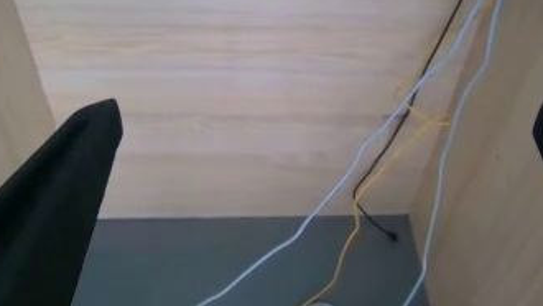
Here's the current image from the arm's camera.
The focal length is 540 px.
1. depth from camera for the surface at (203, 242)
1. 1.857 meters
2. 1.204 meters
2. 1.204 meters
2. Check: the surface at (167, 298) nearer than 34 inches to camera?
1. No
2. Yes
1. No
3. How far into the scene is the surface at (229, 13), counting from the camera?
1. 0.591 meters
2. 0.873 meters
2. 0.873 meters
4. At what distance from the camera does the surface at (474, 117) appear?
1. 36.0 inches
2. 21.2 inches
1. 36.0 inches
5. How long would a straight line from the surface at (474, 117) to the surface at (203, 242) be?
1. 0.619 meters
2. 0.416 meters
1. 0.619 meters
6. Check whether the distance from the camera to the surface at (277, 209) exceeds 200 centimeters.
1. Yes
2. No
2. No
